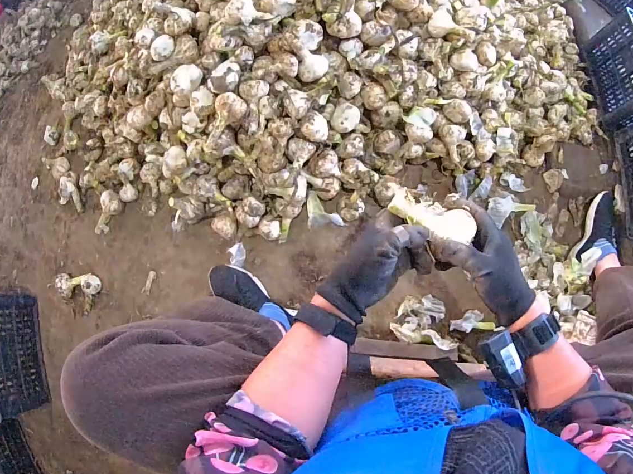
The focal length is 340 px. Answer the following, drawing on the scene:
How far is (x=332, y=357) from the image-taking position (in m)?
0.334

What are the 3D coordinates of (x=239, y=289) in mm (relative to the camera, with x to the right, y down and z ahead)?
(-146, 97, 629)

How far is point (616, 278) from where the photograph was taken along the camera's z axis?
1.570 ft

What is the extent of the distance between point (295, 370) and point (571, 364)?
29.7 cm

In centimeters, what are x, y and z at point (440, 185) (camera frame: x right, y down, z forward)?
(25.6, -11.0, 67.5)

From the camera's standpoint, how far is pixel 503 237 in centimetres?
33.9

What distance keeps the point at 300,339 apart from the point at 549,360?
267 millimetres

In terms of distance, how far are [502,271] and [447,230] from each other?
76 millimetres

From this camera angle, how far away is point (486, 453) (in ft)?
0.480

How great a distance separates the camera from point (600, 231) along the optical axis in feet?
2.032

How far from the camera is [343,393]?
36.3cm

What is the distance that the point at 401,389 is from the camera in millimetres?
335

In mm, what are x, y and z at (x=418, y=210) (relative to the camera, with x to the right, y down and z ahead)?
(113, -30, 369)

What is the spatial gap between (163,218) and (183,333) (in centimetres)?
40.6

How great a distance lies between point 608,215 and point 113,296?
119.2cm

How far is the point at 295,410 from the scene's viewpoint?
303 millimetres

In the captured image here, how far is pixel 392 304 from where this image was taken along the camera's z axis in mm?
648
